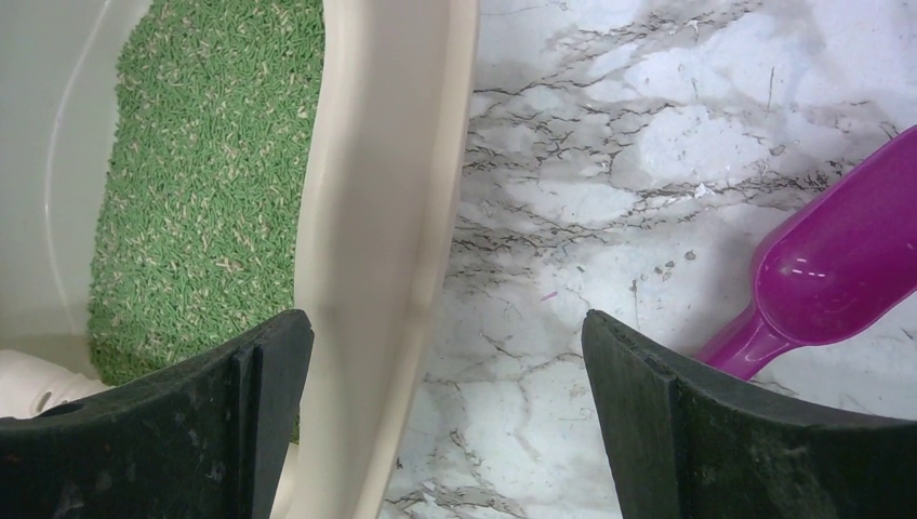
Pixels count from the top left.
Which way should the gripper drift, right or left, to steer clear of the litter?
A. right
B. left
Answer:
A
Suppose a hand presses on the camera-view right side of the litter and shoves it sideways; will the litter go away from the gripper or toward the gripper?
A. away from the gripper
B. toward the gripper
Answer:
A
